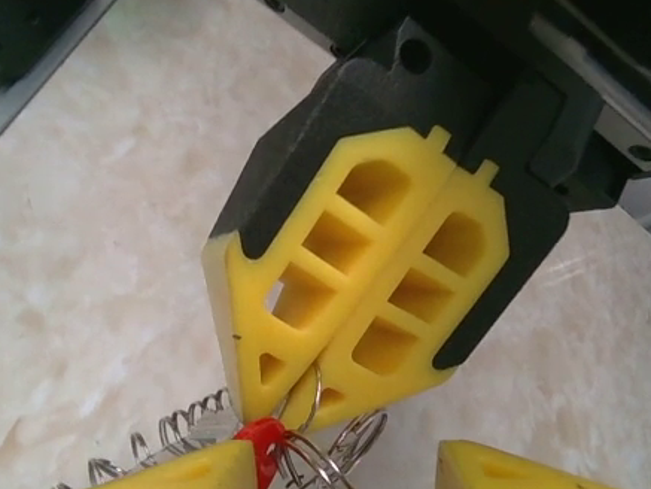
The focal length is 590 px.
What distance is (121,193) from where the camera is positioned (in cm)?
35.9

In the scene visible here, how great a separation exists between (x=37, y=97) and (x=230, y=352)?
1.000ft

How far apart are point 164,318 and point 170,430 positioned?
2.50 inches

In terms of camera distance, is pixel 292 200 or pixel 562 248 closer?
pixel 292 200

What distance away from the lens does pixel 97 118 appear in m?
0.368

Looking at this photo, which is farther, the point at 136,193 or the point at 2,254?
the point at 136,193

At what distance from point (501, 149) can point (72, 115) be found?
0.321m

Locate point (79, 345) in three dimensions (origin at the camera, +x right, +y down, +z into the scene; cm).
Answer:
(-13.0, 5.3, 31.2)

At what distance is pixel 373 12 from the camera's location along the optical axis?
0.364ft

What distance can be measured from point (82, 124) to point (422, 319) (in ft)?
1.027

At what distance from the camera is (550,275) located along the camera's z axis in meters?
0.603

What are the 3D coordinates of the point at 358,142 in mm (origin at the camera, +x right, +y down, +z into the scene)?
(5, -17, 97)

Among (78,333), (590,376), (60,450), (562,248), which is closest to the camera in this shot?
(60,450)

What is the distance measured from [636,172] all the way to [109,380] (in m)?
0.275

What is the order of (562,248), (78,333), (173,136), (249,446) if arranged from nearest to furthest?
(249,446) → (78,333) → (173,136) → (562,248)

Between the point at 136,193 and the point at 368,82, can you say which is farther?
the point at 136,193

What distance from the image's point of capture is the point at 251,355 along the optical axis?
0.344 ft

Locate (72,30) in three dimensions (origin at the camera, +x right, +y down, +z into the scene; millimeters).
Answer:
(-162, -137, 380)

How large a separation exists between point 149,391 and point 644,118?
284 millimetres

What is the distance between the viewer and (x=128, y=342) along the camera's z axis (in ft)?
1.075

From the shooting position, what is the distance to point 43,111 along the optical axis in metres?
0.349

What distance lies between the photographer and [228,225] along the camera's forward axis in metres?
0.107

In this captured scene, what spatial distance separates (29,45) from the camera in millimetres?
350
